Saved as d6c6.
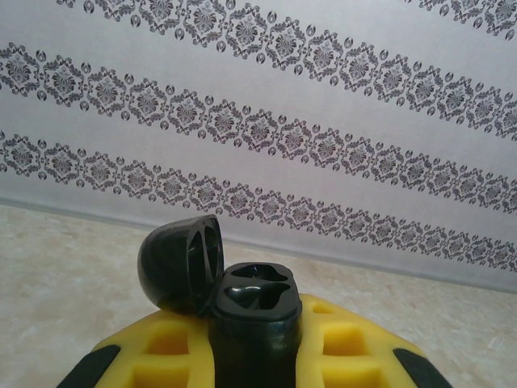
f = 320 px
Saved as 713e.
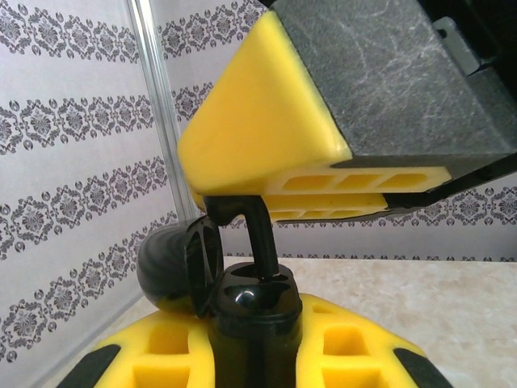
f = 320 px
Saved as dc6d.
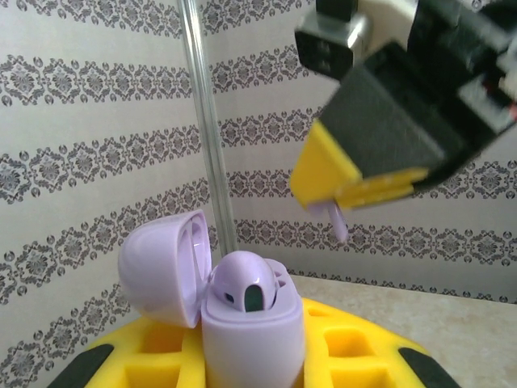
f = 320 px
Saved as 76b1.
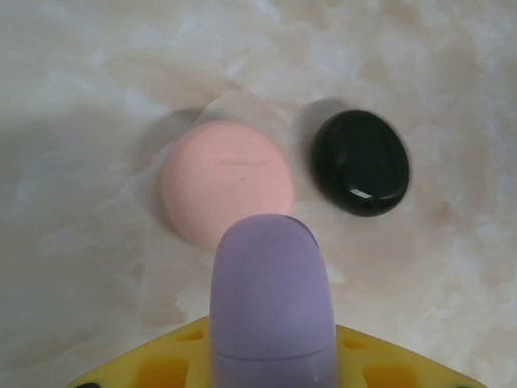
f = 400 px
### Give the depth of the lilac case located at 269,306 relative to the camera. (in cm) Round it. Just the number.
6

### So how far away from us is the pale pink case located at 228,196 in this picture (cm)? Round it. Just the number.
14

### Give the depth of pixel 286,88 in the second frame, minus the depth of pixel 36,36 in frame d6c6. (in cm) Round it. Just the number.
-37

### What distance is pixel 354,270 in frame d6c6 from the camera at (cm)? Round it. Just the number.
61

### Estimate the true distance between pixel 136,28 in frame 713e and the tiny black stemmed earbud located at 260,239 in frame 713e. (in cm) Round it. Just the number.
73

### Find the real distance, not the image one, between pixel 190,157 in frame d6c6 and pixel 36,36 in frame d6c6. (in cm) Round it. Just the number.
27

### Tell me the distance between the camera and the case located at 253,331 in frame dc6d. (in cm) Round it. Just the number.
6

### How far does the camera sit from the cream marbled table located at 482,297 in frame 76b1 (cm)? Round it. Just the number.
20

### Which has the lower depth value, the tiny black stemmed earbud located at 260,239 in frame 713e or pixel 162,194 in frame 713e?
tiny black stemmed earbud located at 260,239 in frame 713e

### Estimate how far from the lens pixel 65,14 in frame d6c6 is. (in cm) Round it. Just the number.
42

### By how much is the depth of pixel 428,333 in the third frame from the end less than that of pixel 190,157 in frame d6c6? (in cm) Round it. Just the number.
14

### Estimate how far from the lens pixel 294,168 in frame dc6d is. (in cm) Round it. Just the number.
16

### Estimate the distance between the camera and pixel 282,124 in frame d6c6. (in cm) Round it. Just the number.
52

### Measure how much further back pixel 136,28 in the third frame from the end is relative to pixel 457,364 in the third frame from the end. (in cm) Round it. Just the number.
31

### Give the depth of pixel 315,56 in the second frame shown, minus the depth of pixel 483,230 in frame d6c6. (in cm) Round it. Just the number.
-59

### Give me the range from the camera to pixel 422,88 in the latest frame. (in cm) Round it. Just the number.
23

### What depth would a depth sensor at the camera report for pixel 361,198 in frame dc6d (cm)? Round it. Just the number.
17

